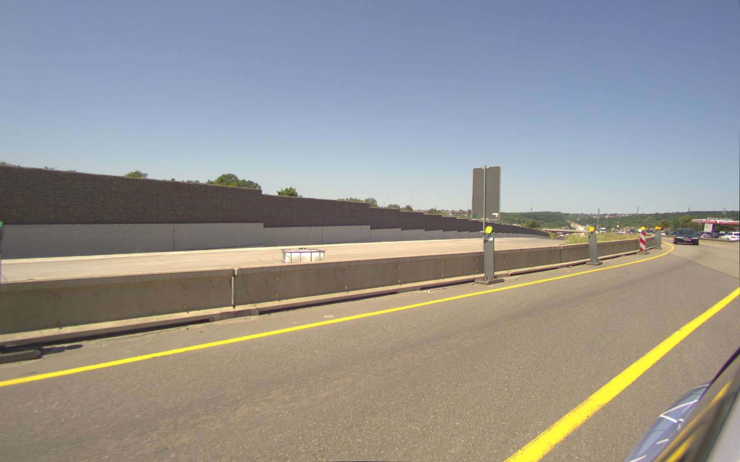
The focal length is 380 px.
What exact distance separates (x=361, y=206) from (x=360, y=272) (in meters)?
43.3

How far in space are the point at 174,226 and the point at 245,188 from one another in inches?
298

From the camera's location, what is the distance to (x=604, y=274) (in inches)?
459

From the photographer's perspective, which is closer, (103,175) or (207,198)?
(103,175)

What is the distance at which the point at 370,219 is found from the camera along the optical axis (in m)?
53.4

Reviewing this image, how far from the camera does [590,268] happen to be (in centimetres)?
1302

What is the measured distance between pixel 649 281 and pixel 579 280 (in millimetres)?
1708

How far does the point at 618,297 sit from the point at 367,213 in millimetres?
45155

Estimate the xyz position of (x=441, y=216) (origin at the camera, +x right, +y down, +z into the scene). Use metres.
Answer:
(15.47, -2.05, 77.86)

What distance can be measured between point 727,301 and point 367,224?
149 ft

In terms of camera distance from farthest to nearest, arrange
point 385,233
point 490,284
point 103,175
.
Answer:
point 385,233 → point 103,175 → point 490,284

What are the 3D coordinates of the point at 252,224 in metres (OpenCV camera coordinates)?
(-10.20, -0.22, 34.67)

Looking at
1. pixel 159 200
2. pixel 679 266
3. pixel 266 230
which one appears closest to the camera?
pixel 679 266

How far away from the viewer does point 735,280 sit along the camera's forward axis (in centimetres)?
1015

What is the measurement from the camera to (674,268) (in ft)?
42.8

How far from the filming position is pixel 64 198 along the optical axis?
22499 mm

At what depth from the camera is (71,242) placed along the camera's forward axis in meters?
22.7

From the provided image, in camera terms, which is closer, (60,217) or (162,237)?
(60,217)

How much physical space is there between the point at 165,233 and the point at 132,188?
3.66 metres

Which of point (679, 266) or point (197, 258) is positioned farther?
point (197, 258)

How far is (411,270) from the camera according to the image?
29.2 feet

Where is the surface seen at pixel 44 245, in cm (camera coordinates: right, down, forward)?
(-1804, 102, 2155)

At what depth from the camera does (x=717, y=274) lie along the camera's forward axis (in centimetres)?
1146
